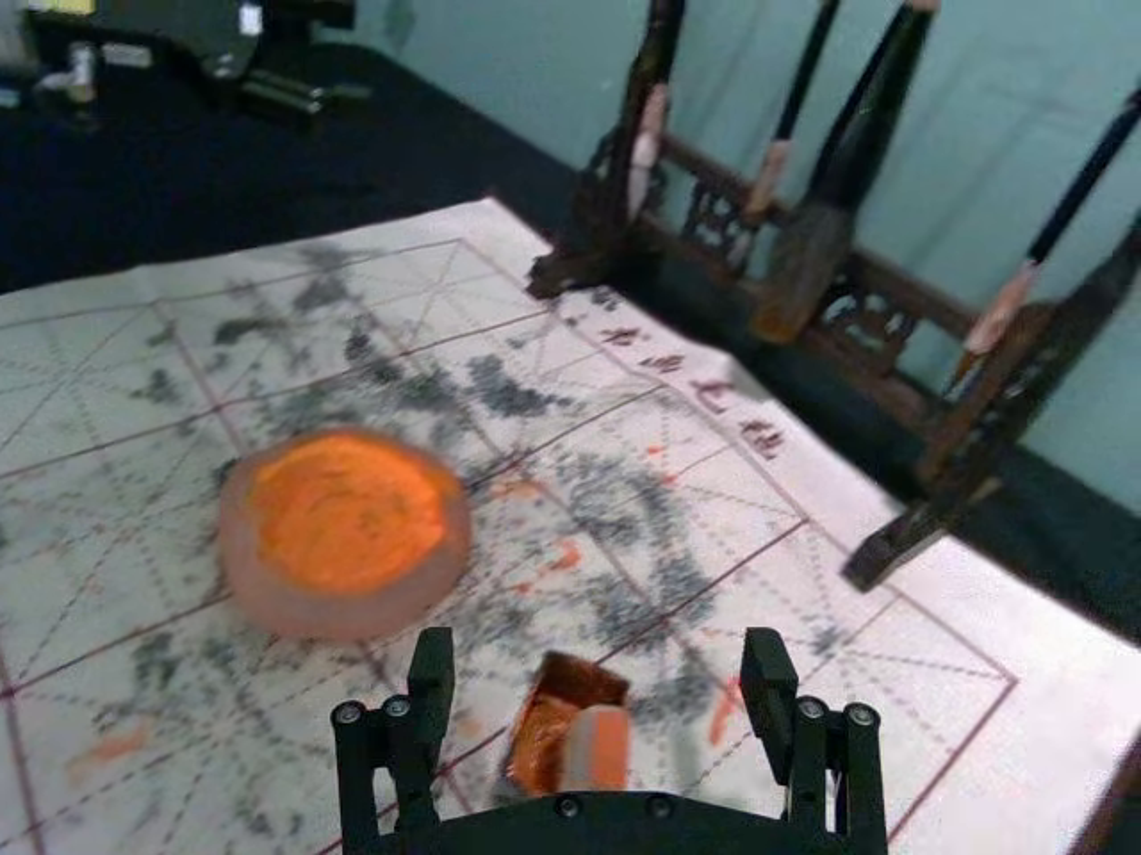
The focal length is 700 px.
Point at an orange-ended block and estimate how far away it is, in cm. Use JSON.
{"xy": [596, 749], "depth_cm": 15.7}
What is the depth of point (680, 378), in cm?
37.8
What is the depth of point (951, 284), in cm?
39.9
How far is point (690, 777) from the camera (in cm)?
22.8
